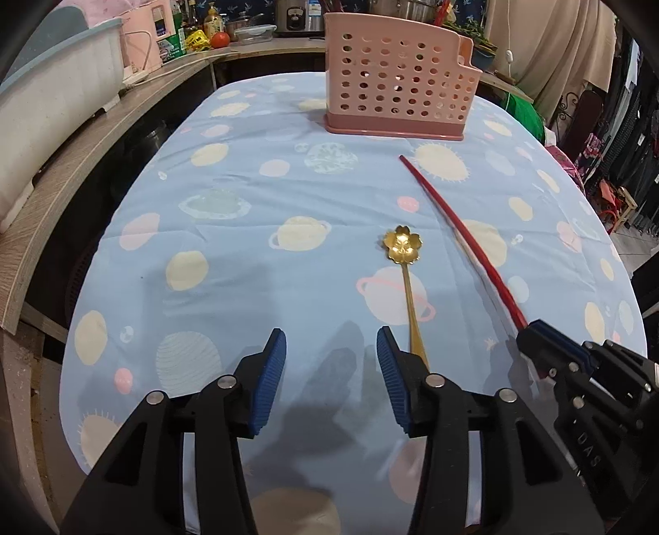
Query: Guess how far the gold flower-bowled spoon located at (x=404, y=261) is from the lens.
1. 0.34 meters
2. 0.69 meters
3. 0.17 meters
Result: 3
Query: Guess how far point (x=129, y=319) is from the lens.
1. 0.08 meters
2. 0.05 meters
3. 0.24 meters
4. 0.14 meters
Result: 4
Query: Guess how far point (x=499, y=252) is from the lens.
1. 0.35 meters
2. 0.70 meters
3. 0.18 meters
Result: 3
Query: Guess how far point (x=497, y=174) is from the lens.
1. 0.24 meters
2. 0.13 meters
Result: 1
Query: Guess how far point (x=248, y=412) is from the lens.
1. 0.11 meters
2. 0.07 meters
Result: 2
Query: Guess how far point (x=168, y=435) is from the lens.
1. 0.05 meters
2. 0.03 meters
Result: 1
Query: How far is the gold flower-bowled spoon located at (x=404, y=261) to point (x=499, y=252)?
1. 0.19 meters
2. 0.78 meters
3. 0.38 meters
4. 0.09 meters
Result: 4
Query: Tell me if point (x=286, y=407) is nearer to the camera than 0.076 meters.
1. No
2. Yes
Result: 1
